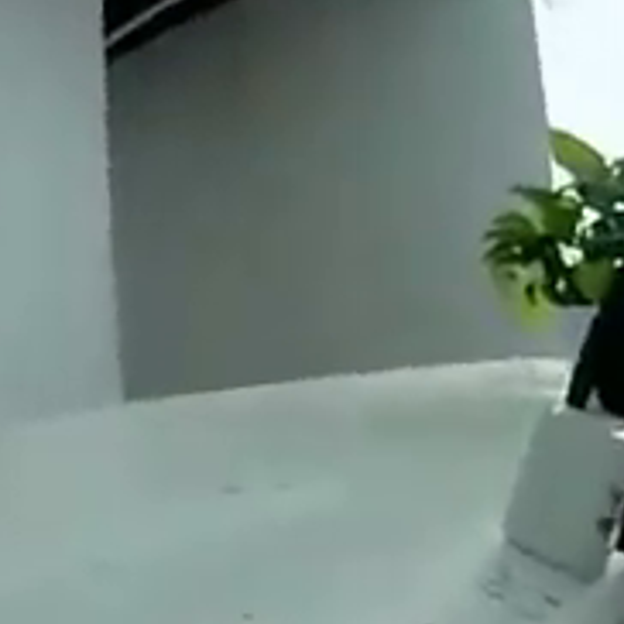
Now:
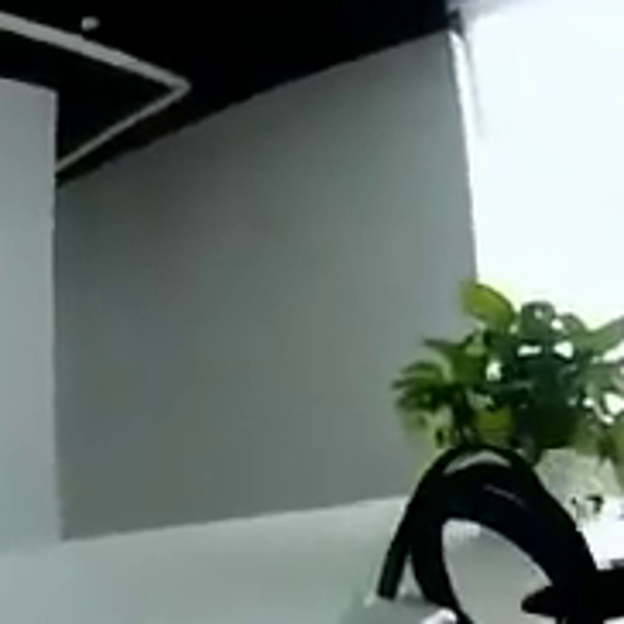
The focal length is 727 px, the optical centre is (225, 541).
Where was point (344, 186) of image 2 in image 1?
[408, 54]
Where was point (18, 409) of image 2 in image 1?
[77, 285]
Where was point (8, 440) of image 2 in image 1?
[68, 316]
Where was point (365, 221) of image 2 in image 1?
[431, 89]
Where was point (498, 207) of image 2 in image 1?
[570, 78]
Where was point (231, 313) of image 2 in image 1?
[294, 183]
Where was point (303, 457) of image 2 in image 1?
[372, 328]
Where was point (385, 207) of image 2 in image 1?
[452, 75]
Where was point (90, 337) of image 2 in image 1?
[148, 212]
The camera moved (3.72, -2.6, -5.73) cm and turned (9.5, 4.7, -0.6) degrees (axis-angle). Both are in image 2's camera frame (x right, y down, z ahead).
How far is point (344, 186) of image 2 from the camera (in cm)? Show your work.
Same point in image 1: (408, 54)
Lens distortion: too large to triangulate
Depth ≈ 255.4 cm
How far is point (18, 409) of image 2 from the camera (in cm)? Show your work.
Same point in image 1: (77, 285)
Lens distortion: too large to triangulate
Depth ≈ 268.9 cm
